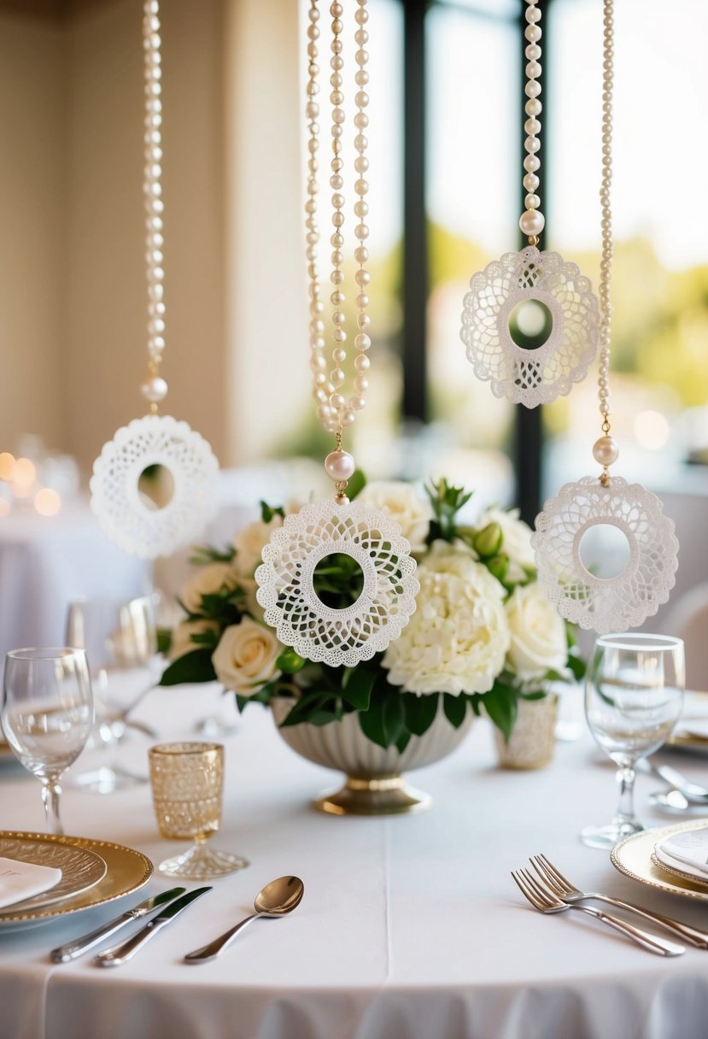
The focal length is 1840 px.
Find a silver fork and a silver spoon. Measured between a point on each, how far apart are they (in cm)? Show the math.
Silver fork: pixel (613, 922), depth ~ 143.7 cm
Silver spoon: pixel (264, 907), depth ~ 147.7 cm
Offset across the image ~ 27.6 cm
Depth offset = 147.7 - 143.7 = 4.0 cm
Straight-line distance = sqrt(offset across the image**2 + depth offset**2) = sqrt(27.6**2 + 4.0**2) = 27.9 cm
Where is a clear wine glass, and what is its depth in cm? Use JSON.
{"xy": [630, 712], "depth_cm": 164.6}
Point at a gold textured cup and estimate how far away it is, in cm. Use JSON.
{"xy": [190, 807], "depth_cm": 162.7}
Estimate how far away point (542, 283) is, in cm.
161.8
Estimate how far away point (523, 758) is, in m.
1.895
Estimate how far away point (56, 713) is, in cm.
157.2
